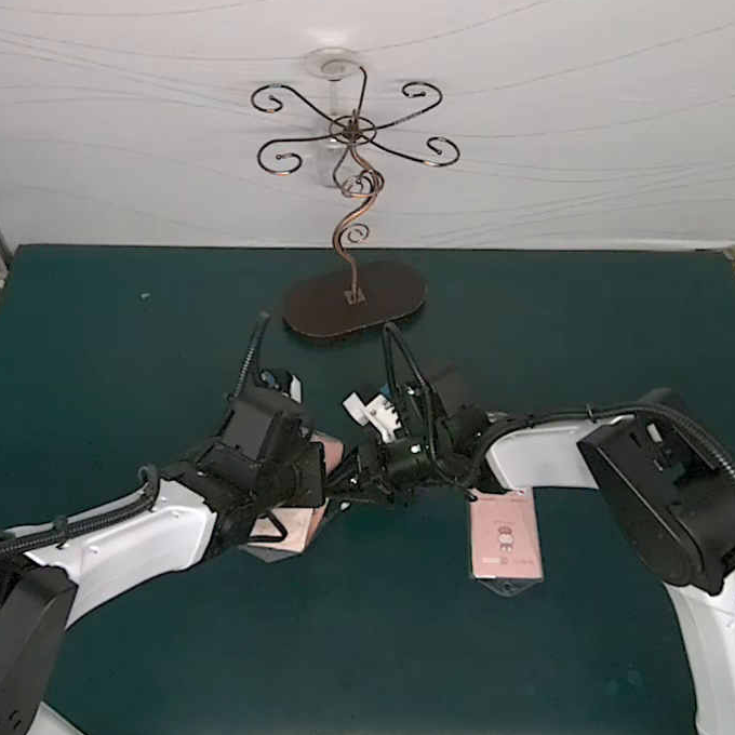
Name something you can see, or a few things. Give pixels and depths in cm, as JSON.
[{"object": "brown metal hook stand", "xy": [343, 304], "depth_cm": 115.9}]
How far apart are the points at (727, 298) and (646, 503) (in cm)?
75.1
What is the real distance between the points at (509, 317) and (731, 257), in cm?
39.3
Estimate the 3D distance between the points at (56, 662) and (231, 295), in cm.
75.1
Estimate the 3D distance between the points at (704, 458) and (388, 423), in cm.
41.8
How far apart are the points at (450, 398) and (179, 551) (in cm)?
34.5
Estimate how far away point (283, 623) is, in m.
0.869
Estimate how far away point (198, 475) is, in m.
0.686
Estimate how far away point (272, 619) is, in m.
0.867
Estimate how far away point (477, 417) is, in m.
0.861
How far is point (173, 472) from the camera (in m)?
0.672
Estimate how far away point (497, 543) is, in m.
0.931
